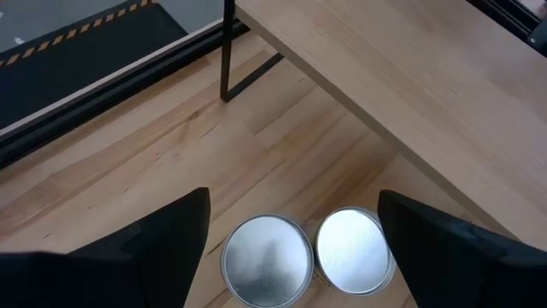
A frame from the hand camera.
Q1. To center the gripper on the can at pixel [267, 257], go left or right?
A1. left

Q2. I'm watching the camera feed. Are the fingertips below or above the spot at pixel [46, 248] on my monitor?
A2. Above

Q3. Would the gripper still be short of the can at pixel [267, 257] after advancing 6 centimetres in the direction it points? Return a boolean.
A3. True

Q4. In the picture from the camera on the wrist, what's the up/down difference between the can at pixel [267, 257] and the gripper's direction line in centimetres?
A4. down by 8.5

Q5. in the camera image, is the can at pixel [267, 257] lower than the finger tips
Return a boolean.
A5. True

